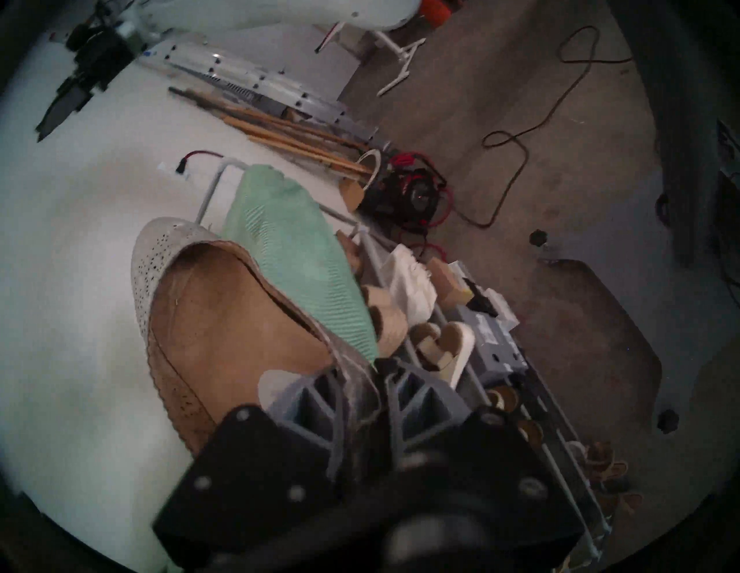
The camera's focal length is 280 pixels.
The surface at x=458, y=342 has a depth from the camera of 54.5 cm.
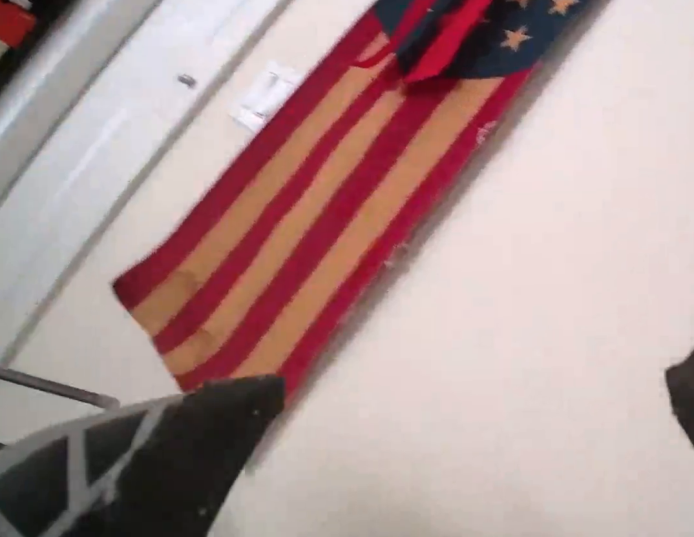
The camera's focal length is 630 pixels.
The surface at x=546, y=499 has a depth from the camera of 43.6 cm.
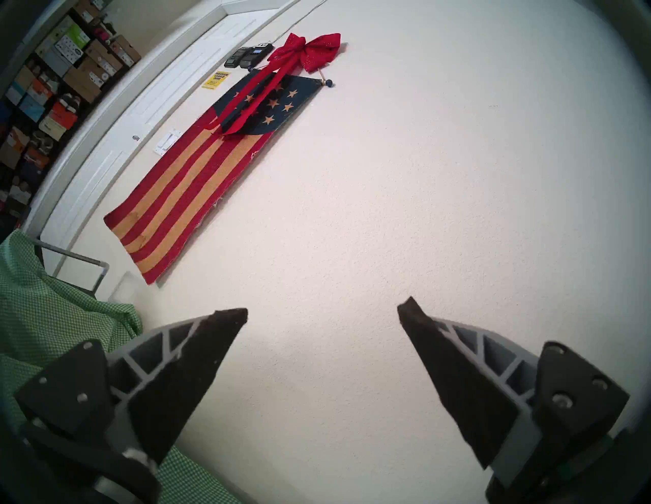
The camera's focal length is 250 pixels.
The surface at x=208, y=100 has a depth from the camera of 83.1 cm.
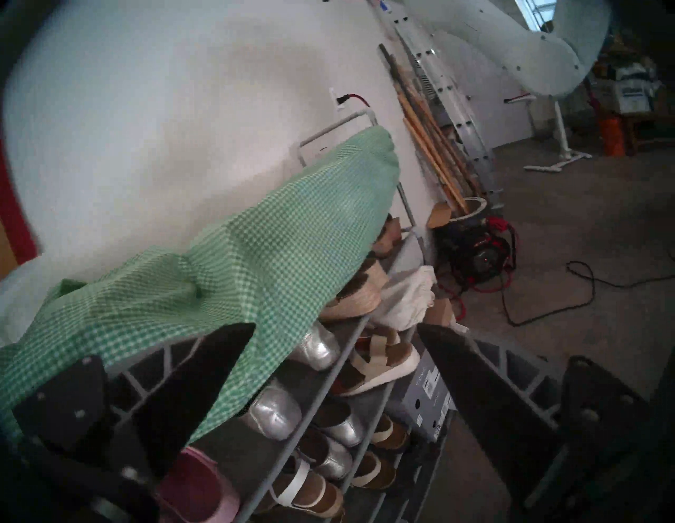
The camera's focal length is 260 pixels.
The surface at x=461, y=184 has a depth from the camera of 192.0 cm.
